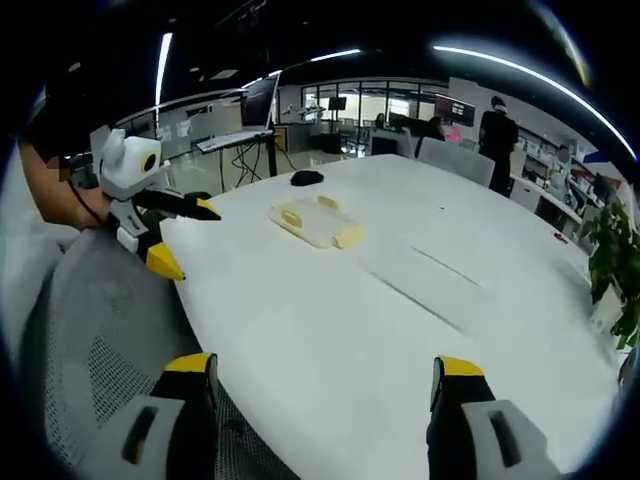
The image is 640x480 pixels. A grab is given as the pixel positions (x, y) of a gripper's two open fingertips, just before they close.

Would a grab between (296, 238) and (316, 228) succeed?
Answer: No

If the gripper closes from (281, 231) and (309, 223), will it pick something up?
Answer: Yes

